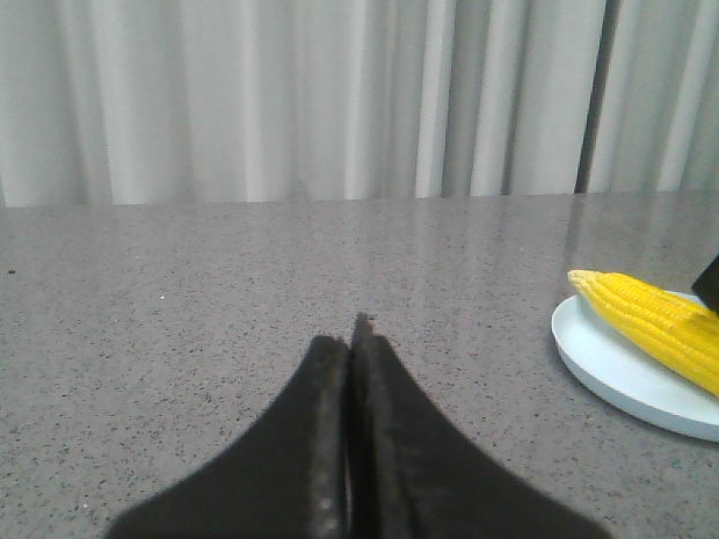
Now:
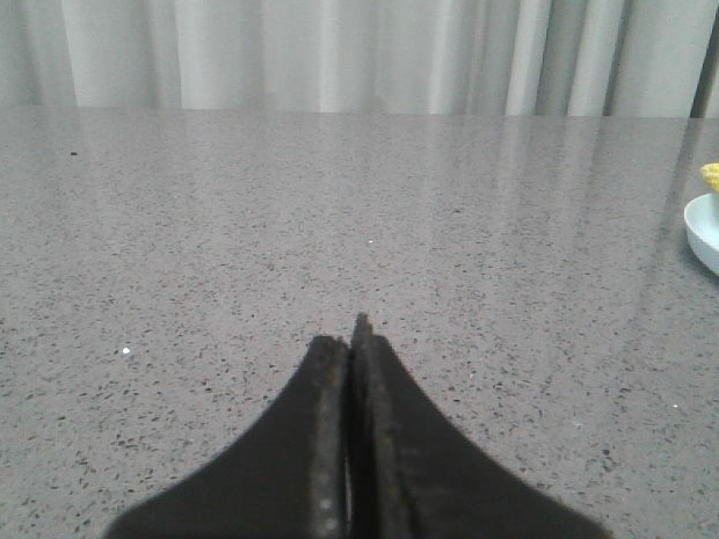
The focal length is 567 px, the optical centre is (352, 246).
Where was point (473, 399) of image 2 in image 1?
hidden
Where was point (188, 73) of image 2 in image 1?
[117, 172]
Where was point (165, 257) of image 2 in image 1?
[108, 393]
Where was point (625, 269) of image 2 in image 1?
[507, 374]
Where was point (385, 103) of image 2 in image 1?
[308, 189]
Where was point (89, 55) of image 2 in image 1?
[18, 158]
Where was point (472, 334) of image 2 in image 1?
hidden
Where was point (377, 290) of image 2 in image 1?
hidden
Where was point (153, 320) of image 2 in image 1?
[102, 467]
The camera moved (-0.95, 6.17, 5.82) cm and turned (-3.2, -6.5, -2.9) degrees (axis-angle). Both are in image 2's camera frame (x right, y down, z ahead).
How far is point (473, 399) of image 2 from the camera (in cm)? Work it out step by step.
In image 1: hidden, so can't triangulate
Depth ≈ 23.0 cm
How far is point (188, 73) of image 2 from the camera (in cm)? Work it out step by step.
In image 1: (117, 172)
Lens distortion: small
With the camera's turn undone = (117, 172) rotated by (3.2, 6.5, 2.9) degrees = (192, 133)
Parallax in y = 133 - 73 = 60 px
Pixels from centre = 133 - 246 = -113 px
Depth = (focal length * move down - pixels from centre * move ahead) / parallax = (567 * 6.17 - (-113) * 5.82) / 60 = (3498.39 - (-657.66)) / 60 = 4156.05 / 60 = 69.3 cm
